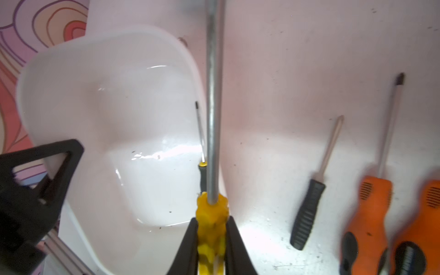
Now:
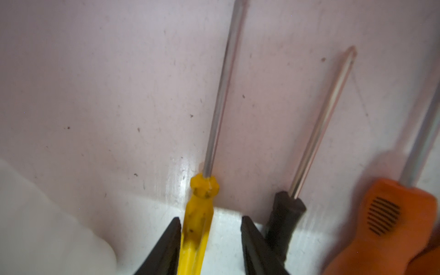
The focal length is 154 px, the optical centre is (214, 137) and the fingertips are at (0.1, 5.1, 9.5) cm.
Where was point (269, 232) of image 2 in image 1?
[305, 198]
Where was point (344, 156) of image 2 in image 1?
[347, 163]
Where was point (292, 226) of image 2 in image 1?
[318, 195]
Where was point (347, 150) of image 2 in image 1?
[348, 161]
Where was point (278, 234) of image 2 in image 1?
[310, 196]
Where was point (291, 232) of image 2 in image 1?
[319, 200]
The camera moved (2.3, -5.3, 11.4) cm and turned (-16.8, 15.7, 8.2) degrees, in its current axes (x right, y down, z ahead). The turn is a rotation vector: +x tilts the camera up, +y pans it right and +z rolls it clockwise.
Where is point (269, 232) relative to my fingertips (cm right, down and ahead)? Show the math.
Match in image 1: (305, 198)
Lens distortion: small
Without the rotation = (305, 198) rotated by (16.8, -15.7, -8.2) degrees = (255, 138)
Parallax in y = 138 − 232 = -94 px
Pixels from centre = 138 − 137 = 1 px
Depth = (focal length × move down − pixels from centre × move ahead) / parallax = (154 × (-5.3) − 1 × 11.4) / (-94) = (-816.2 − 11.4) / (-94) = -827.6 / (-94) = 8.8 cm
Right of the camera ≈ 3.2 cm
Down from the camera ≈ 5.1 cm
From the fingertips = (right, down, depth) − fingertips = (3.2, 5.1, 8.8) − (0.1, 5.1, 9.5) = (3.1, 0.0, -0.7) cm
Is that point where the fingertips would close? maybe
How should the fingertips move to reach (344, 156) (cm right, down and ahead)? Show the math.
Match in image 1: (347, 163)
Lens distortion: small
Without the rotation = (347, 163) rotated by (16.8, -15.7, -8.2) degrees = (286, 103)
Parallax in x = 286 − 344 = -58 px
Pixels from centre = 286 − 214 = 72 px
Depth = (focal length × move right − pixels from centre × move ahead) / parallax = (154 × 2.3 − 72 × 11.4) / (-58) = (354.2 − 820.8) / (-58) = -466.6 / (-58) = 8.0 cm
Right of the camera = (x − centre x) × depth / focal length = (344 − 214) × 8.0 / 154 = 6.8 cm
Down from the camera = (y − centre y) × depth / focal length = (156 − 137) × 8.0 / 154 = 1.0 cm
From the fingertips = (right, down, depth) − fingertips = (6.8, 1.0, 8.0) − (0.1, 5.1, 9.5) = (6.7, -4.1, -1.5) cm
Is that point where the fingertips would close? no
